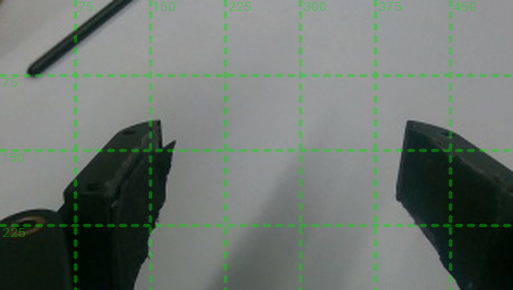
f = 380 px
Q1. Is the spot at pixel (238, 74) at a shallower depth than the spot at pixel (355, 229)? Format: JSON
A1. {"answer": false}

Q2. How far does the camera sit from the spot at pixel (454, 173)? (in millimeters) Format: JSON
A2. {"answer_mm": 80}

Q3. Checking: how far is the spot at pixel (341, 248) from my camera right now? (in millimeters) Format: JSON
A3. {"answer_mm": 158}

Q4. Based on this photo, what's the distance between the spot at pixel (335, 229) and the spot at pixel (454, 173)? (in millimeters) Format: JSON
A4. {"answer_mm": 86}

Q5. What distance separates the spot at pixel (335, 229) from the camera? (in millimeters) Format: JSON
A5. {"answer_mm": 161}

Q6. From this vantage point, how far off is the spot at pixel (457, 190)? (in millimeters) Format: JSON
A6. {"answer_mm": 79}

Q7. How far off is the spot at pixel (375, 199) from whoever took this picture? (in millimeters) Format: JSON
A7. {"answer_mm": 168}

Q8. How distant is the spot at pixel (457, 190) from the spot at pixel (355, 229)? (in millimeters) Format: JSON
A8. {"answer_mm": 86}

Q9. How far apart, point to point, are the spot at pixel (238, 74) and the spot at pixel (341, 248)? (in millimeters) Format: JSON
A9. {"answer_mm": 97}

